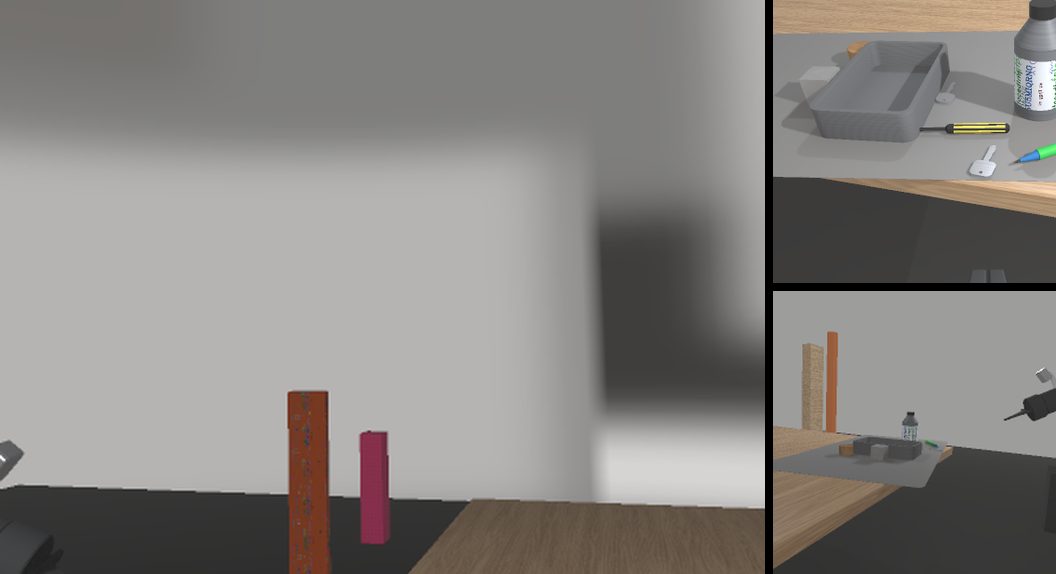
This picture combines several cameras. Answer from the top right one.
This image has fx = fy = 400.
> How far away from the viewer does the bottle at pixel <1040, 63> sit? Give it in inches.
16.6 in.
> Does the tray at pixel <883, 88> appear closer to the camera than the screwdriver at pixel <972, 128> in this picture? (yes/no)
No.
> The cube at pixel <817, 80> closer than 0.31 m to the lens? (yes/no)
No.
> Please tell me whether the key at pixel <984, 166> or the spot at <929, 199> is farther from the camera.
The spot at <929, 199>.
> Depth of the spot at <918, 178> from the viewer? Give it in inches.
16.3 in.
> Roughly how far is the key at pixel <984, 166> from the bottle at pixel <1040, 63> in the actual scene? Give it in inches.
5.0 in.
